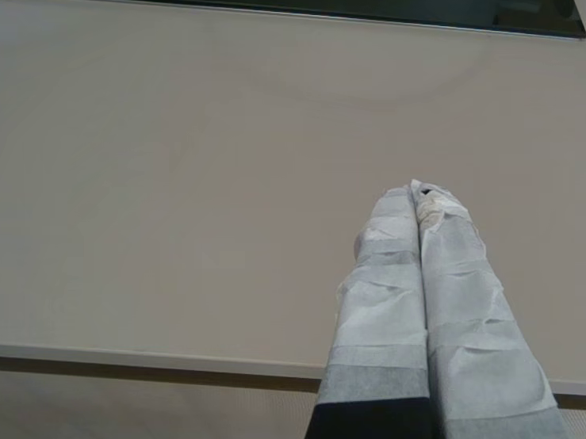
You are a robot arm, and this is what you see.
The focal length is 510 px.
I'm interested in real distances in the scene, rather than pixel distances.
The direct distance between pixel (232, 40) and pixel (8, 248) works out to 7.3 inches.
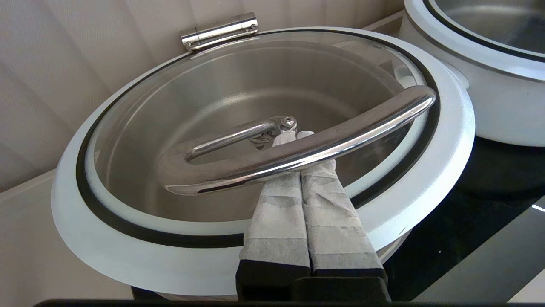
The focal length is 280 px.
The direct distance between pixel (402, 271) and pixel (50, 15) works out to 19.7 inches.
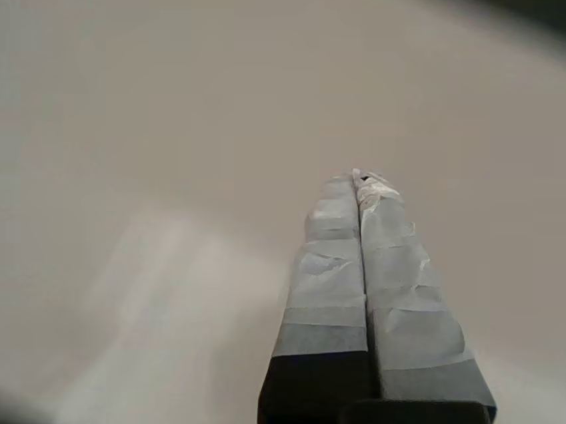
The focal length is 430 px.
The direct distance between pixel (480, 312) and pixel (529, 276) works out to 1.1 inches.
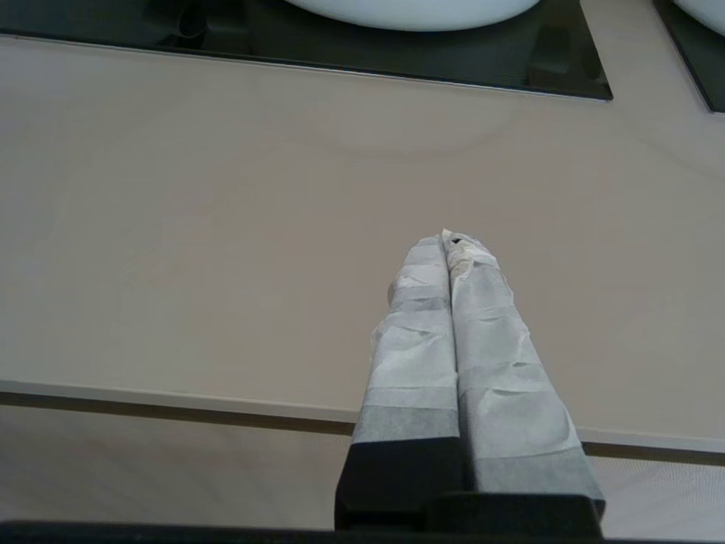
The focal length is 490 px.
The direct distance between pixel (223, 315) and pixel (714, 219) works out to 11.4 inches.
